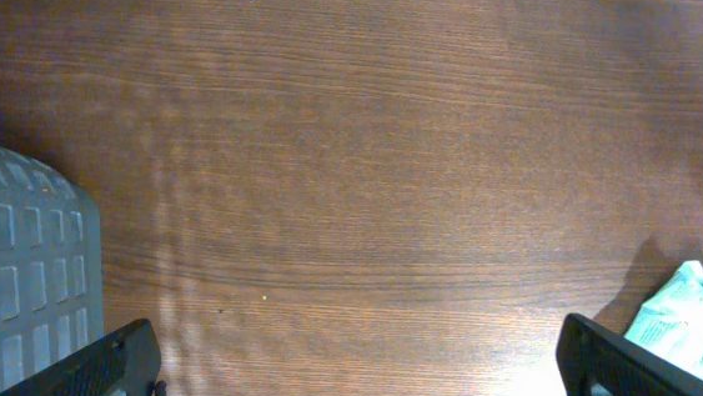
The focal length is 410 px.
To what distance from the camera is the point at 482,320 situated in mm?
338

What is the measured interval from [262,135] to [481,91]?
19.3 centimetres

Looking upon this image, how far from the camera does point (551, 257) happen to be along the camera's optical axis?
0.34 m

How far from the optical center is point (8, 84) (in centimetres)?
34.3

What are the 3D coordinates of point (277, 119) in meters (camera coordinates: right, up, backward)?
(-0.062, 0.067, -0.346)

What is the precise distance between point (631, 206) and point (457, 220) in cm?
15.5

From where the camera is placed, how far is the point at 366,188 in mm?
344

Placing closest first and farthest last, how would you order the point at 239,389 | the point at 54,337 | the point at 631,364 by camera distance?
the point at 631,364, the point at 54,337, the point at 239,389

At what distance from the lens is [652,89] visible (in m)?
0.35

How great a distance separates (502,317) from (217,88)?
31.0 cm

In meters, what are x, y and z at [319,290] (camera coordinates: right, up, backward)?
(-0.027, -0.077, -0.337)

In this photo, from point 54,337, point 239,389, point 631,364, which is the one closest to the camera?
point 631,364

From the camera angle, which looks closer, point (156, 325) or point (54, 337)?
point (54, 337)

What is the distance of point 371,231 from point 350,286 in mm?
49

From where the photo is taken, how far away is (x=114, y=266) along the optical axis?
1.099 ft

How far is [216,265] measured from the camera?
0.34 meters

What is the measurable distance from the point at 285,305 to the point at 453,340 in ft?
0.47

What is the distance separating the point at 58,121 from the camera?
34.2cm

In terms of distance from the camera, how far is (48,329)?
0.25 metres

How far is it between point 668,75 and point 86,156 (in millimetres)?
513

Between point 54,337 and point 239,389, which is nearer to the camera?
point 54,337

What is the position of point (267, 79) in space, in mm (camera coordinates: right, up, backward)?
(-71, 102, -348)
